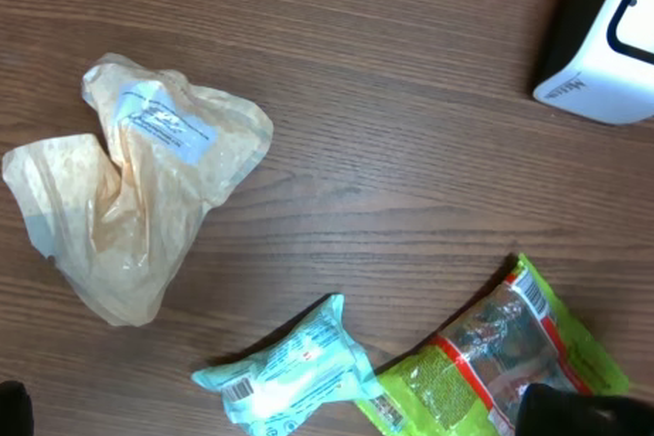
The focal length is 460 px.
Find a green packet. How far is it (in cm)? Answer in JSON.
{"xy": [515, 343], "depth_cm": 36.7}
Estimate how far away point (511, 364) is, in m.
0.368
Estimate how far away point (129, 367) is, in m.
0.373
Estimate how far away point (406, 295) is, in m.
0.383
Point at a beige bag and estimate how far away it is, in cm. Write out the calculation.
Position in the image: (113, 210)
Edge pixels: (58, 267), (186, 80)
Span in pixels = √((186 - 58)² + (267 - 80)²) = 227 px
Actual span ≈ 15.9 cm
Depth = focal length · actual span / span in pixels = 460 · 15.9 / 227 = 32.2 cm
